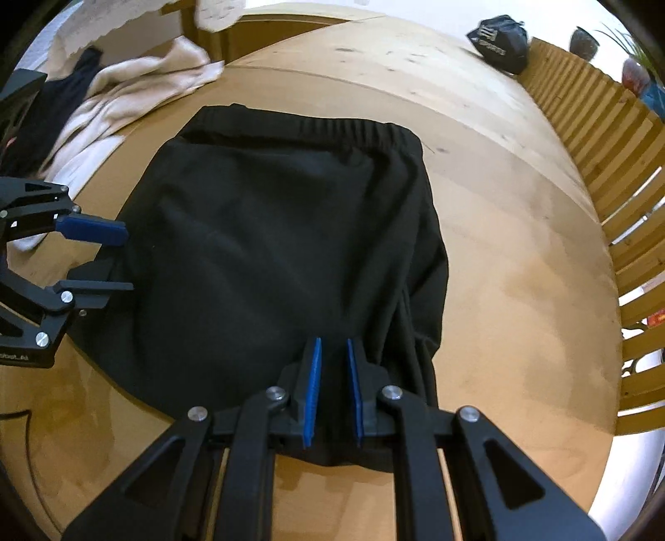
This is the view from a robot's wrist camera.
Input: does the camera sit more than 0.42 m from the spot at pixel (510, 244)
Output: no
Input: Find the depth of the spot at pixel (198, 214). Give it in metres. No need to be exact.
Output: 0.15 m
Input: ok so the spot at pixel (405, 88) and the spot at pixel (208, 209), which one is further away from the camera in this shot
Output: the spot at pixel (405, 88)
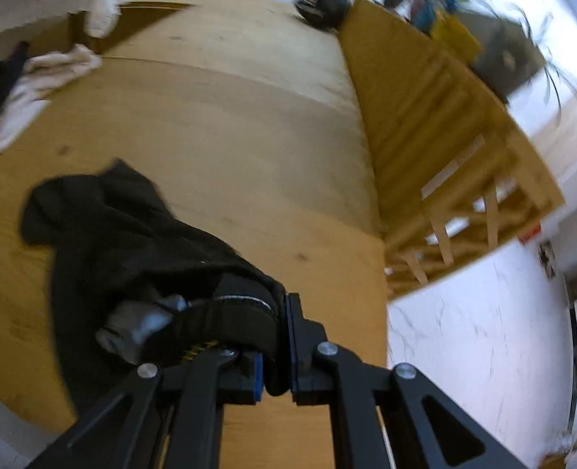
Input: does the camera sit more than 1 m from the spot at pixel (461, 260)
Output: no
Input: Find the depth of the spot at pixel (214, 19). Give it in metres. No need to be exact.
Output: 0.66 m
Input: ok so the spot at pixel (379, 162) and the spot at pixel (247, 180), which one is further away from the camera in this shot
Output: the spot at pixel (379, 162)
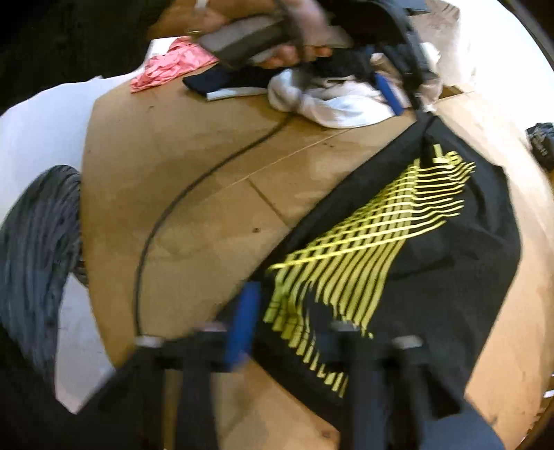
Input: does the camera sit more than 0.14 m from the spot at pixel (336, 97)
Output: yes
Input: Find the depth of the spot at pixel (369, 138). Give it in metres. No need to be exact.
Output: 0.24 m
Input: ok so the spot at pixel (250, 275) and the spot at pixel (155, 147), which one is further away from the camera in this shot
Output: the spot at pixel (155, 147)
